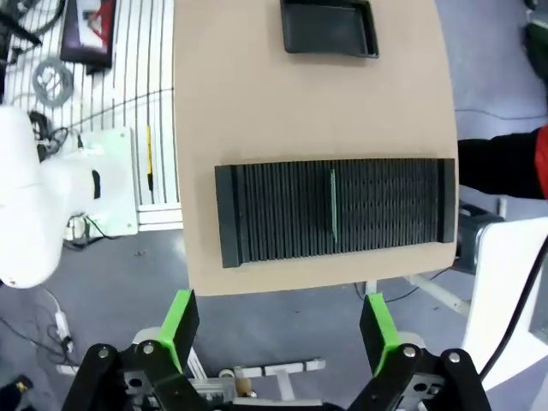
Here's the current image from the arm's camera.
what's the gap in depth from the spot at pixel (322, 201) to the spot at pixel (494, 14)
Measure in centimetres.
Answer: Roughly 88.5 cm.
Which sits in front relative to the camera, the spot at pixel (385, 236) or the spot at pixel (479, 253)?
Answer: The spot at pixel (385, 236).
What's the camera depth reading for the spot at pixel (124, 140)? Measure in centimetres.
Answer: Roughly 63.1 cm.
quick check: the spot at pixel (467, 218) or the spot at pixel (266, 395) closer to cam?
Answer: The spot at pixel (467, 218).
Straight-line distance, the spot at pixel (266, 395) to the spot at pixel (385, 236)? Measure in centimetres.
Answer: Roughly 150.7 cm.
Distance of the spot at pixel (124, 140) relative to the spot at pixel (479, 253)? Measure in centimetres.
Answer: Roughly 91.7 cm.
